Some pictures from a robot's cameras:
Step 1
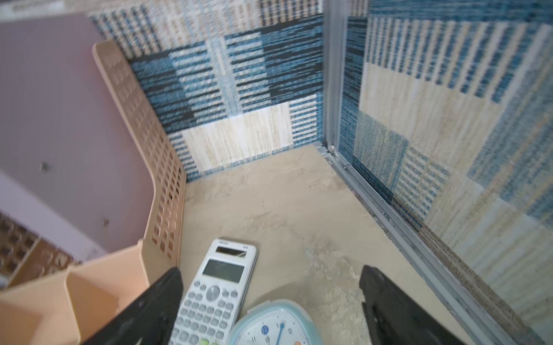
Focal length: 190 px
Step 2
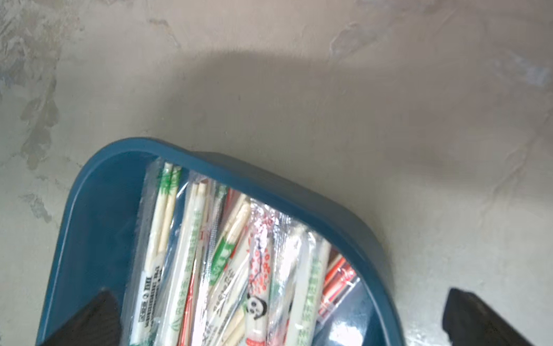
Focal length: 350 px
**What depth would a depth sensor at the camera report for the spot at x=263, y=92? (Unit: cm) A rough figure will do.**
around 20 centimeters

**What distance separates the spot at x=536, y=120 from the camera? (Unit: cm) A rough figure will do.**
around 15 centimeters

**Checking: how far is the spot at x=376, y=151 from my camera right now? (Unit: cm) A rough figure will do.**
around 18 centimeters

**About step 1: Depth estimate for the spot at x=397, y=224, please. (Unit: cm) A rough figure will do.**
around 34 centimeters

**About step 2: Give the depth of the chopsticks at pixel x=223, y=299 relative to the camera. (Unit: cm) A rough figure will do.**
around 21 centimeters

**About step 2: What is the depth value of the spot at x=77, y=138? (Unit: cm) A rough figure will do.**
around 27 centimeters

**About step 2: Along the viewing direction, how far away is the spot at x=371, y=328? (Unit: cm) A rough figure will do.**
around 19 centimeters

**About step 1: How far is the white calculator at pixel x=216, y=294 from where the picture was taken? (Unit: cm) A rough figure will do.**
around 26 centimeters

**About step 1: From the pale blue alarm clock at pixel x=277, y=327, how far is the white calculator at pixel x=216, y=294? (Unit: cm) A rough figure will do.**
around 9 centimeters

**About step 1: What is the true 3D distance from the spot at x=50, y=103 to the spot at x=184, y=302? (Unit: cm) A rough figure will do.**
around 27 centimeters

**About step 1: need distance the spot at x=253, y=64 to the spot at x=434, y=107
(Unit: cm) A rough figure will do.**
around 32 centimeters

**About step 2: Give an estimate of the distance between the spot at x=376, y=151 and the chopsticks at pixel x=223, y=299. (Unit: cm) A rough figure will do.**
around 11 centimeters

